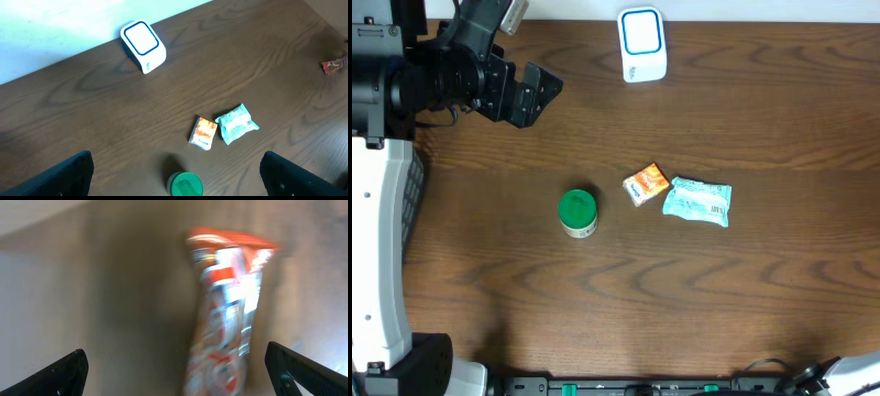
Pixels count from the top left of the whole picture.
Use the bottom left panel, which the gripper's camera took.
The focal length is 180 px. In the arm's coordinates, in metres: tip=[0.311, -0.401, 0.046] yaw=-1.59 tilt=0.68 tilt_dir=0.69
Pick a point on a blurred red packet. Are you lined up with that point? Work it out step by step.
Blurred red packet: pixel (228, 309)
Where the gripper would land if lowered straight down: (202, 345)
Error right in the picture: about 0.021 m
Error up in the picture: about 0.028 m
Picture right, in the arm's axes = (cos(yaw), sin(yaw)) = (cos(-1.59), sin(-1.59)) = (-0.019, -1.000)
Picture up, in the arm's axes = (-sin(yaw), cos(yaw)) = (1.000, -0.019)
Move = error right * picture right + error up * picture up = 0.021 * (-0.019, -1.000) + 0.028 * (1.000, -0.019) = (0.028, -0.022) m
Goal = tip + move = (0.311, -0.401) + (0.028, -0.022) = (0.339, -0.423) m
Distance to move = sqrt(0.028^2 + (-0.022)^2) = 0.036 m
Lined up (within 0.02 m)? 0.036 >= 0.02, so no
